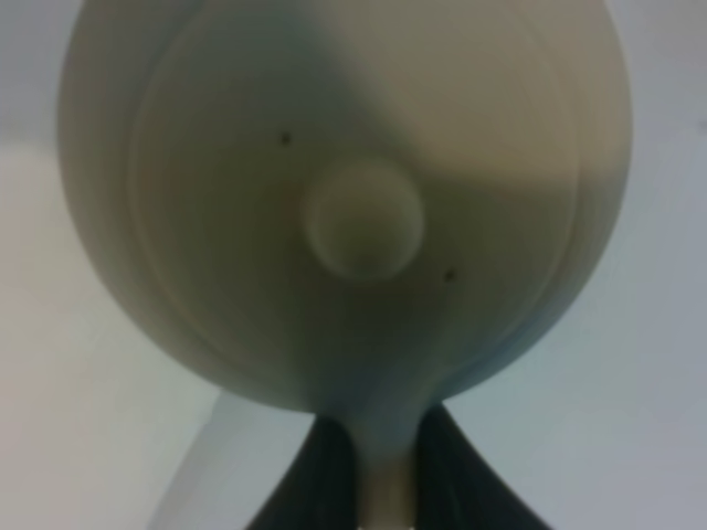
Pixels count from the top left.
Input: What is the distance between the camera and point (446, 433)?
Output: Point (446, 433) sits 10.3 cm from the camera.
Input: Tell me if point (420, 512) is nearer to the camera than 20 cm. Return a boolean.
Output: true
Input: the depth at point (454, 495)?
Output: The camera sees point (454, 495) at a depth of 8.6 cm.
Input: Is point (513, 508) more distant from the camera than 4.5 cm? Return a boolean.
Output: true
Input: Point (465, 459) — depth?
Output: In this image, the depth of point (465, 459) is roughly 9.4 cm.
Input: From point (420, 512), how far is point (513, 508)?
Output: Measured point to point, point (420, 512) and point (513, 508) are 2.7 cm apart.
